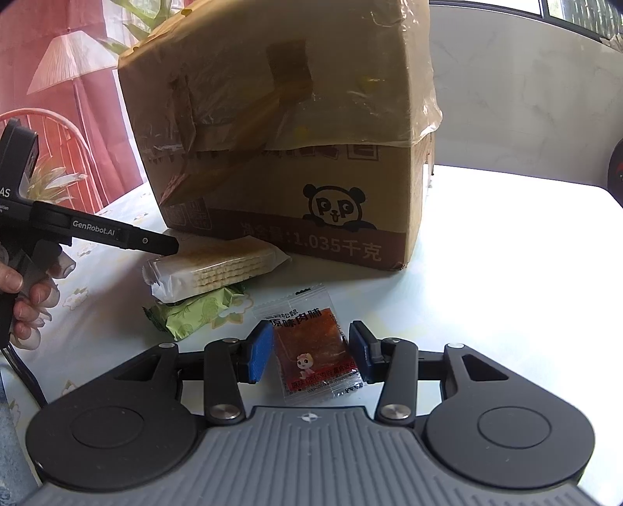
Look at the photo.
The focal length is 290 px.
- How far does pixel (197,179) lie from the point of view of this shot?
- Estimated at 20.4 cm.
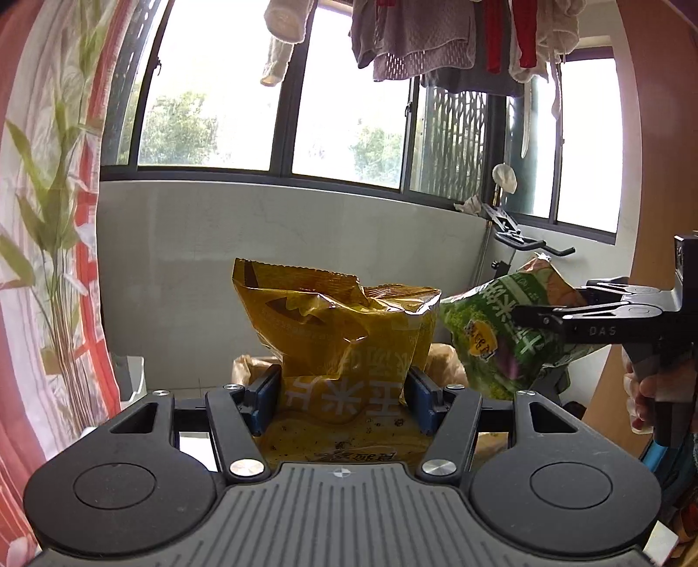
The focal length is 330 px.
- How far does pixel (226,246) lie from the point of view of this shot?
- Estimated at 137.7 cm.
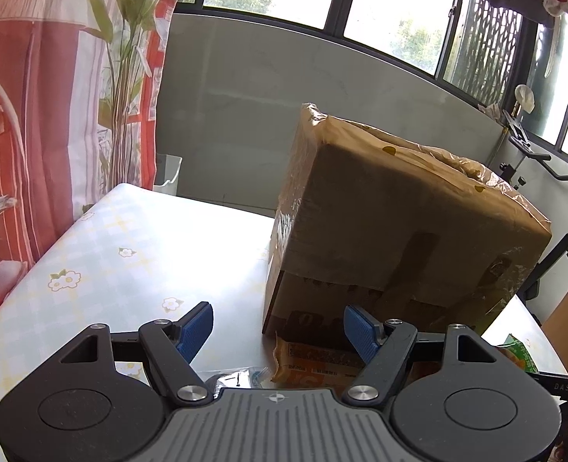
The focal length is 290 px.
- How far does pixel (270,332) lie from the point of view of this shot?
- Estimated at 29.8 cm.
